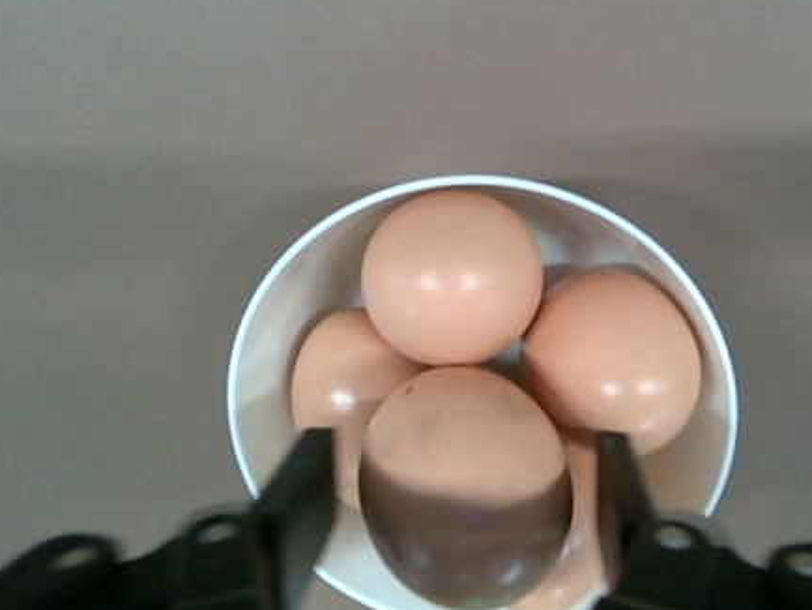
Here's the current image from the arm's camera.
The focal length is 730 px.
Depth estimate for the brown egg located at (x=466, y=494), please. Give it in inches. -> Somewhere near 5.4in.
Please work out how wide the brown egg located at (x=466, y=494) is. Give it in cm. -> About 4.3cm across.
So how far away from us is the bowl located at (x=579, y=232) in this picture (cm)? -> Its depth is about 18.0cm.
